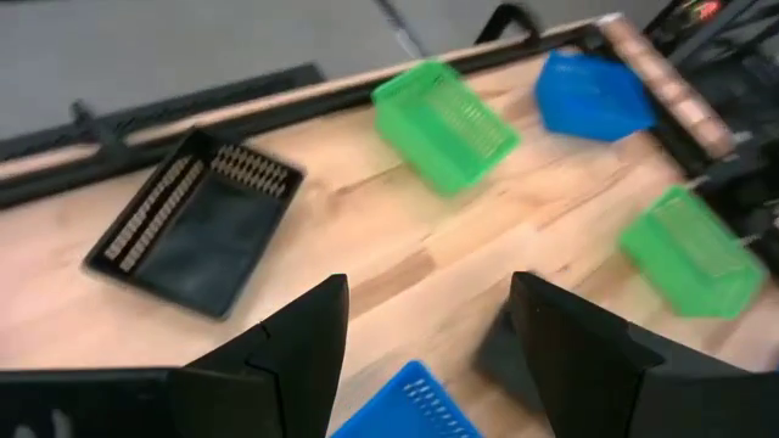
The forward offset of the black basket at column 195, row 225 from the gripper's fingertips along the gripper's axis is 25.4 centimetres.
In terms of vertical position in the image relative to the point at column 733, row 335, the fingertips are further up.
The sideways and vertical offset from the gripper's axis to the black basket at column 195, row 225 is 20.0 centimetres to the left and 7.5 centimetres down.
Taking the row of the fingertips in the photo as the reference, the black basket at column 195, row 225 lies above it.
